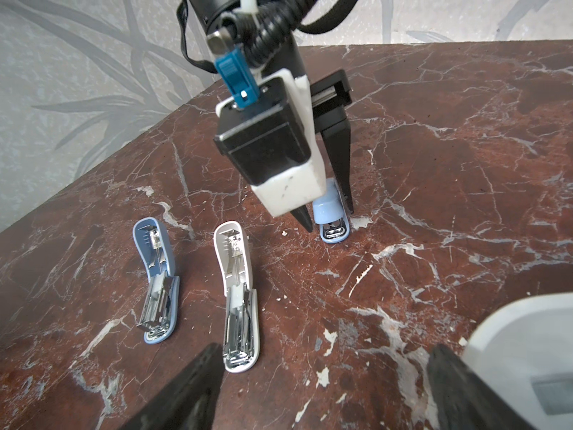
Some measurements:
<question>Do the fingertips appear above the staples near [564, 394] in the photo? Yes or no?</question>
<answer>yes</answer>
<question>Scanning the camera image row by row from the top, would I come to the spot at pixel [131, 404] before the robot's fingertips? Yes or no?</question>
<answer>no</answer>
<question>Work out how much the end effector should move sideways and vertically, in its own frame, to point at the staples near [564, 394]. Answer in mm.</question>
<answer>right by 130 millimeters, down by 49 millimeters</answer>
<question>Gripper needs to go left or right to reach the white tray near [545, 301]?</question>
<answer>right</answer>
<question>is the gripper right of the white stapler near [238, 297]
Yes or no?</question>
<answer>yes</answer>
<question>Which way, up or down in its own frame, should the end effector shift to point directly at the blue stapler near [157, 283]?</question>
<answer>down</answer>
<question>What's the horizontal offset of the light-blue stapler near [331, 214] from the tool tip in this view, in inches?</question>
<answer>right by 0.4 inches</answer>
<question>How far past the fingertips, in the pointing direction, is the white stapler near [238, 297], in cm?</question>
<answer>9.1 centimeters</answer>
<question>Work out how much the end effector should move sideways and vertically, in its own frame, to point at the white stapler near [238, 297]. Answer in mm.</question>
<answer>left by 68 millimeters, down by 59 millimeters</answer>
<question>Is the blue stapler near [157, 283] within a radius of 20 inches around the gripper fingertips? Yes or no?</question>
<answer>yes</answer>
